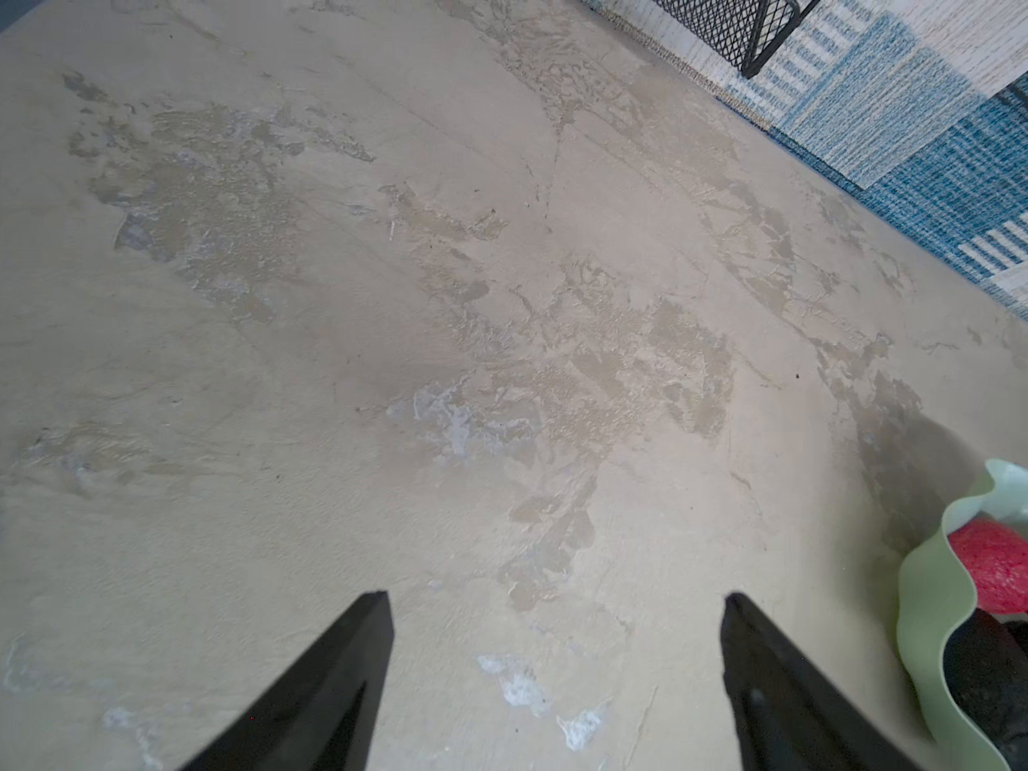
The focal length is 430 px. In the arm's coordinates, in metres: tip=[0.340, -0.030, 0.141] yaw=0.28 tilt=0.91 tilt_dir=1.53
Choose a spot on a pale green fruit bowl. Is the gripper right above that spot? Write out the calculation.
Pale green fruit bowl: at (1011, 493)
Going straight down, the gripper lands at: (447, 589)
Offset right in the picture ≈ 0.381 m
Offset up in the picture ≈ 0.052 m
Picture right, in the arm's axes = (cos(yaw), sin(yaw)) = (cos(0.28), sin(0.28)) = (0.961, 0.276)
Picture up, in the arm's axes = (-sin(yaw), cos(yaw)) = (-0.276, 0.961)
Move = offset right × picture right + offset up × picture up = 0.381 × (0.961, 0.276) + 0.052 × (-0.276, 0.961) = (0.352, 0.155) m
Goal = tip + move = (0.340, -0.030) + (0.352, 0.155) = (0.692, 0.125) m
Length of the move = √(0.352² + 0.155²) = 0.385 m
Lined up (within 0.02 m)? 0.385 ≥ 0.02, so no
